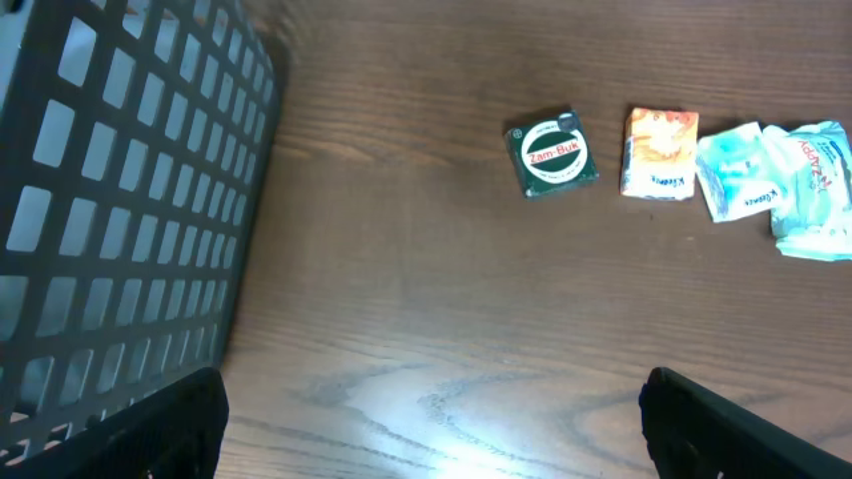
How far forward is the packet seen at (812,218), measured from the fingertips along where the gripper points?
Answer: 24.4 centimeters
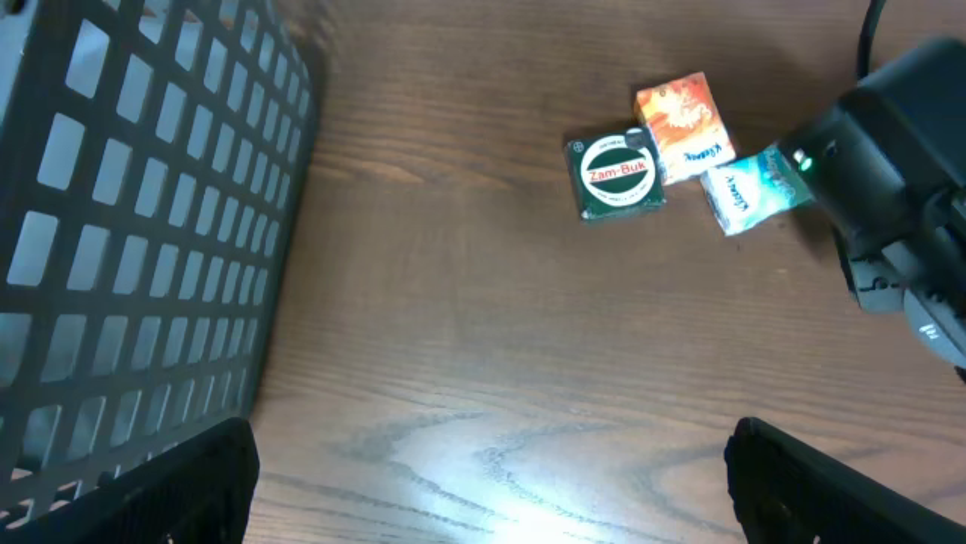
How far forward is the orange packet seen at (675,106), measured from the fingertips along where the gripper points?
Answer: 31.9 centimeters
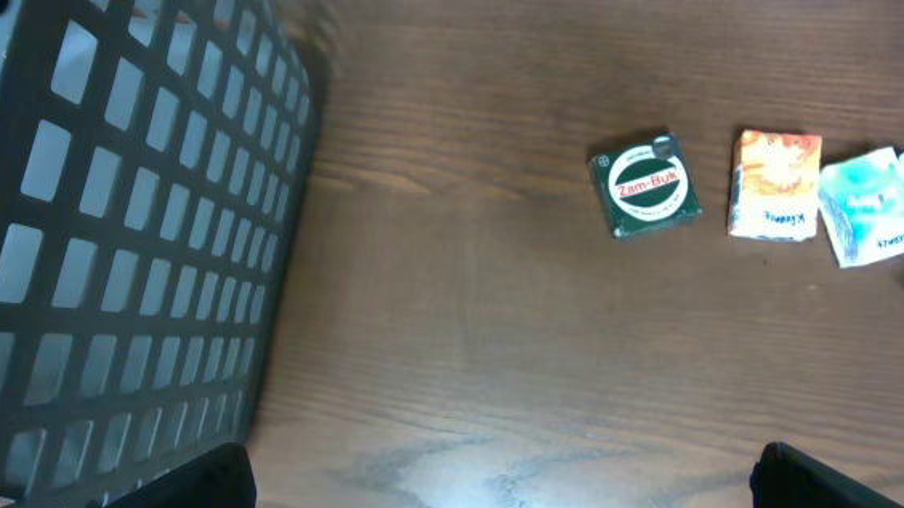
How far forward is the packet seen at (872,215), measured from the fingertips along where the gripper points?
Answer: 26.7 centimeters
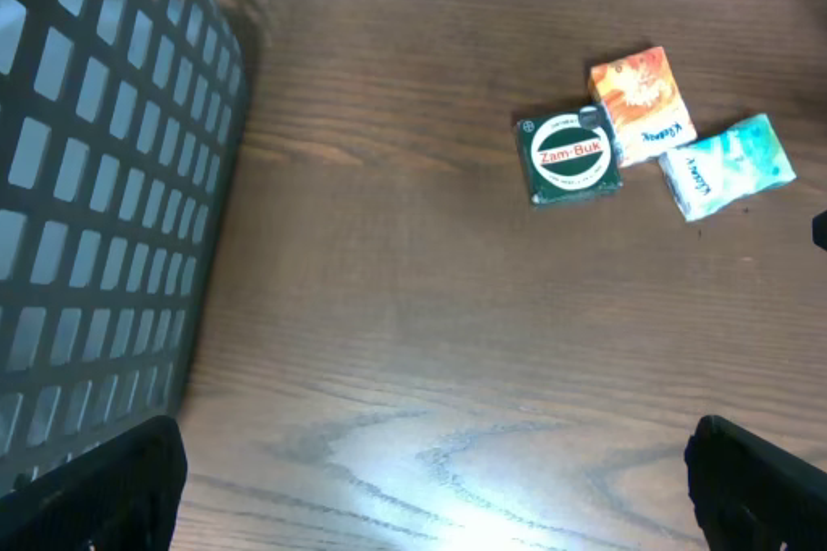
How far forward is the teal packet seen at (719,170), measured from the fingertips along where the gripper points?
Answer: 27.6 centimeters
